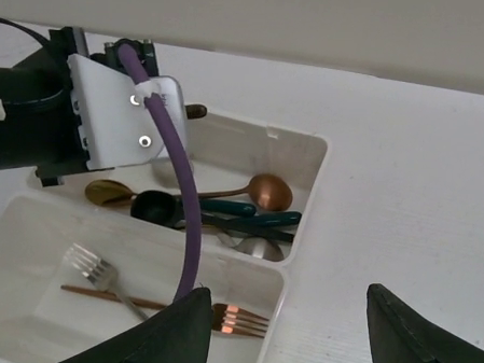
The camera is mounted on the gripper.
- What's the depth of the silver fork located at [97, 269] in this frame (centimeters)? Answer in a sentence.
- From where the picture was taken, the silver fork located at [97, 269] is about 43.6cm away.
- Is the silver fork located at [97, 269] sitting left or right of the fingertips? Answer in a sentence.
- For alignment with the silver fork located at [97, 269], the direction of travel is left.
